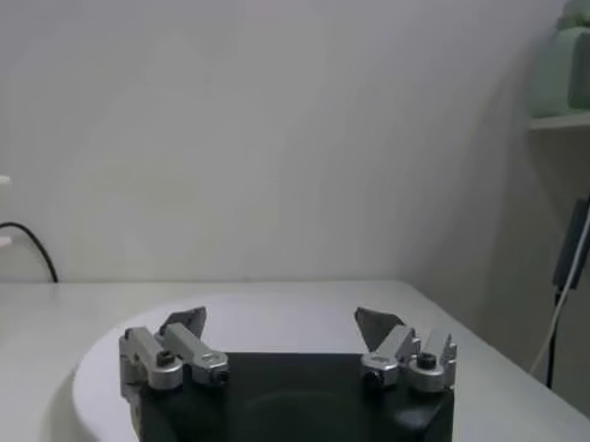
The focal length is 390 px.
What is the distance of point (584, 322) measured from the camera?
82.8 centimetres

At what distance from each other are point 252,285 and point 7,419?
1.309 feet

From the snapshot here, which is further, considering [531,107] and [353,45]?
[531,107]

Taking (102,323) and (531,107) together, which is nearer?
(102,323)

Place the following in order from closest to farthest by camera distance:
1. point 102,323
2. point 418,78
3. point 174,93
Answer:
point 102,323
point 174,93
point 418,78

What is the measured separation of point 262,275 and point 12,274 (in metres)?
0.413

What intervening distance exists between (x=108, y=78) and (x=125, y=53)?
0.152ft

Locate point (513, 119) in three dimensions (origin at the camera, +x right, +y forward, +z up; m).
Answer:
(0.377, 0.711, 0.176)

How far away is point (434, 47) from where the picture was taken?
66.3 cm

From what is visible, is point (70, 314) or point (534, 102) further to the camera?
point (534, 102)

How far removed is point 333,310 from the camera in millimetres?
559

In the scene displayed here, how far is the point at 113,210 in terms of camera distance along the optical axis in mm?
617

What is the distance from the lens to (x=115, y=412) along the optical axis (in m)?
0.296

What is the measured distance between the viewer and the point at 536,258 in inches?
30.22

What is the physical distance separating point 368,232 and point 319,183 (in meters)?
0.125

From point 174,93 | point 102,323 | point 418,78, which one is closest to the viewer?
point 102,323

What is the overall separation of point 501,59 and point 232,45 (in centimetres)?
45.2

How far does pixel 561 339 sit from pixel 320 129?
0.650m

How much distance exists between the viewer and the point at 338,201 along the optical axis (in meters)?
0.681

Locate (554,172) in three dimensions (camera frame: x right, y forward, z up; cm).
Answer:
(46.5, 74.2, 8.7)

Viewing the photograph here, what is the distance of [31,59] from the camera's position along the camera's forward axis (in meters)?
0.562

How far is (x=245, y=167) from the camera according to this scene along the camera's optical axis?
0.643m

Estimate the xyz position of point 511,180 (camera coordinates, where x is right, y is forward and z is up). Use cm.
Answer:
(38.3, 73.0, 7.2)
